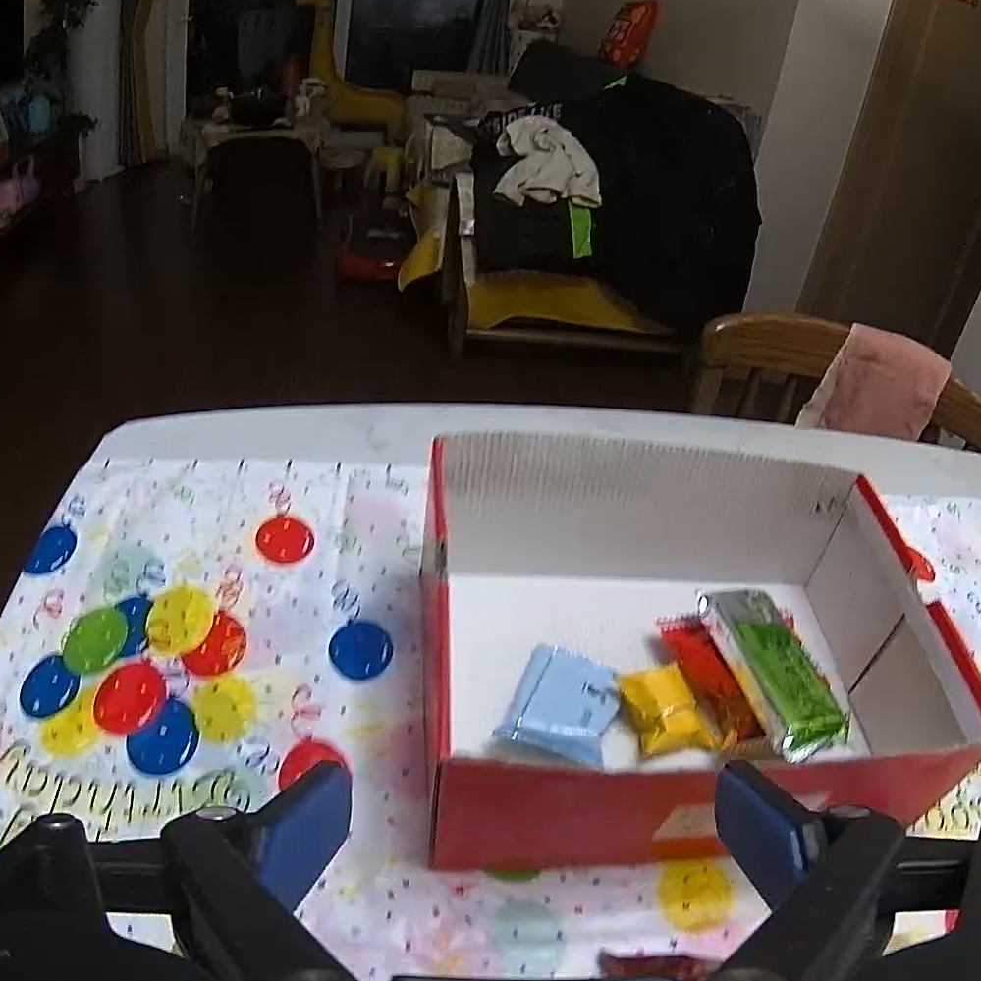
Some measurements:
> In a list sorted by increasing x-coordinate, would an object exactly at the image centre come after or before the green packet at pixel (790, 698)?
before
> In a left-right flipped copy of this picture, which side would the light blue packet at pixel (561, 712) be on relative to the green packet at pixel (790, 698), right or left?
right
